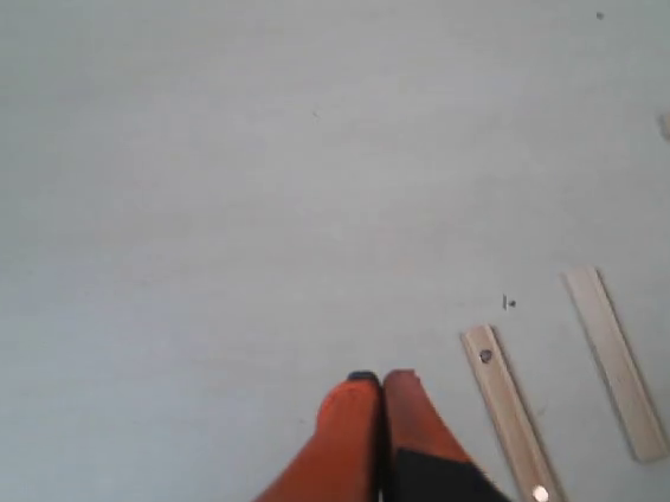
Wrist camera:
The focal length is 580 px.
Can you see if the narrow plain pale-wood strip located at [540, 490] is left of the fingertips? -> nope
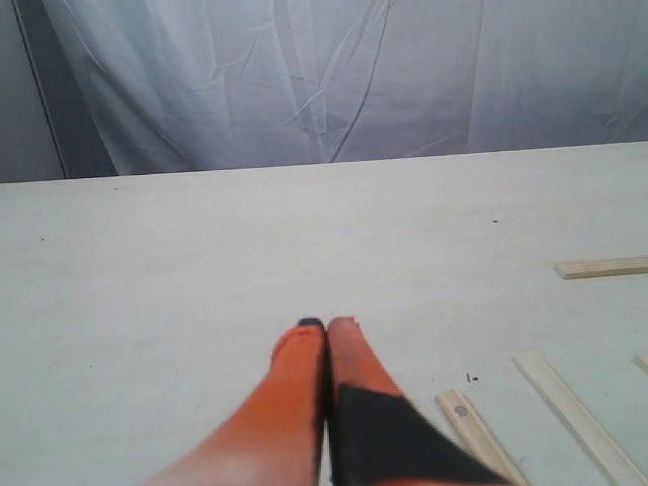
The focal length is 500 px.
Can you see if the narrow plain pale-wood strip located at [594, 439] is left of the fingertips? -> nope
